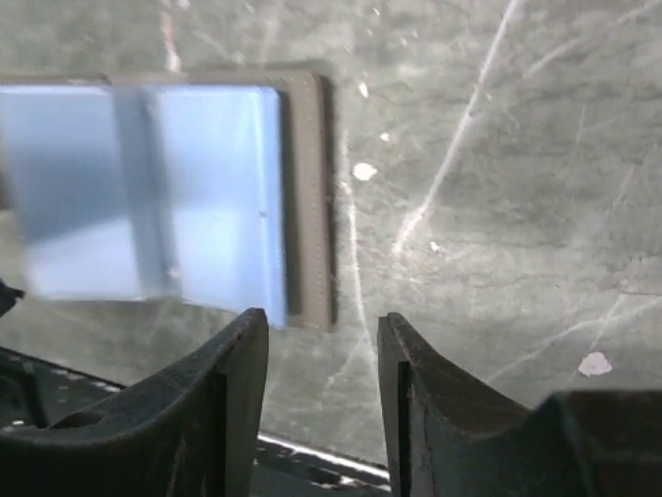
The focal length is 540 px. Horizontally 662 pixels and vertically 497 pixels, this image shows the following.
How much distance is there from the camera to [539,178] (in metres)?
0.17

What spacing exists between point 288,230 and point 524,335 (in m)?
0.10

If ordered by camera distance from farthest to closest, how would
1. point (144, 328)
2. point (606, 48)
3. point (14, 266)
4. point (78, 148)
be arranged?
point (14, 266)
point (144, 328)
point (78, 148)
point (606, 48)

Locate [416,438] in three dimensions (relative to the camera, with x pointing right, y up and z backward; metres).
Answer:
(0.012, -0.027, -0.074)

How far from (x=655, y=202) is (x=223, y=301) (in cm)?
16.8

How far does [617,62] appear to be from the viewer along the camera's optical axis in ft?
0.50

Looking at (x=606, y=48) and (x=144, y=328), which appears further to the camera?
(x=144, y=328)

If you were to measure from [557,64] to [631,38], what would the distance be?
0.80 inches

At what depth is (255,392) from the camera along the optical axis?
131mm

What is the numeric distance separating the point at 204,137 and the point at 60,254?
0.324 feet

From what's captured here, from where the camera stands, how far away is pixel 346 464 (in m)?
0.25

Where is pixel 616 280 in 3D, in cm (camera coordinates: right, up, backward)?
(9.3, -1.0, -17.2)

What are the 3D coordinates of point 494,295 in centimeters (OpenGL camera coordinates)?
(5.9, -1.7, -19.2)

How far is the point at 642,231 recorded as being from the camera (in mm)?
164

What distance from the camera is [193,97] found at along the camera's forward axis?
20.7 centimetres

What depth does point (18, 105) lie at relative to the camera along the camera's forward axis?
0.739ft

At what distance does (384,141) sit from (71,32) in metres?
0.15

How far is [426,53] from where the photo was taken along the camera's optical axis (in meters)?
0.18

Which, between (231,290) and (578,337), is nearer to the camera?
(578,337)

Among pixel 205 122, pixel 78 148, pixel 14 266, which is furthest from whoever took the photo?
pixel 14 266

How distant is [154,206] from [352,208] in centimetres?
9.1

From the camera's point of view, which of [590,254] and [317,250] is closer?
[590,254]

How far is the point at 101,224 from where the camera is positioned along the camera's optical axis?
0.795 feet
